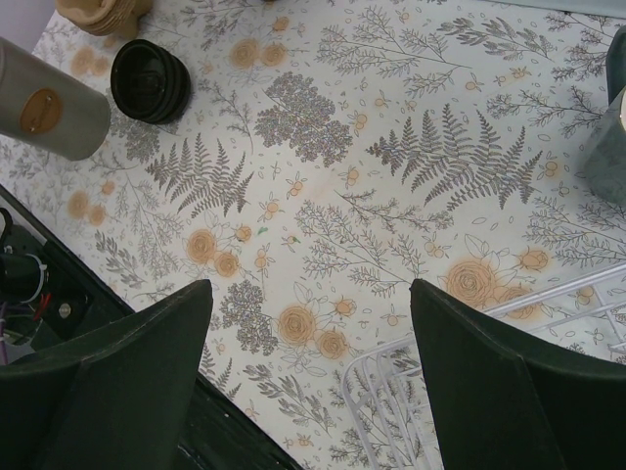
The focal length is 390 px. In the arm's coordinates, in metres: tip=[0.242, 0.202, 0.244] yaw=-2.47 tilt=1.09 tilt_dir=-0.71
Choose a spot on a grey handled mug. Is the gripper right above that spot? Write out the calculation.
Grey handled mug: at (604, 166)
Going straight down, the gripper lands at: (396, 302)
Error right in the image ≈ 0.160 m
Error up in the image ≈ 0.092 m
Image right, in the arm's axes = (cos(yaw), sin(yaw)) = (cos(-2.47), sin(-2.47)) = (-0.783, -0.622)
Image up, in the arm's axes = (-sin(yaw), cos(yaw)) = (0.622, -0.783)
Move = error right · image right + error up · image up = 0.160 · (-0.783, -0.622) + 0.092 · (0.622, -0.783) = (-0.068, -0.172) m
Goal = tip + move = (0.242, 0.202) + (-0.068, -0.172) = (0.174, 0.030) m
Distance to move = √((-0.068)² + (-0.172)²) = 0.185 m
Lined up (within 0.02 m)? 0.185 ≥ 0.02, so no
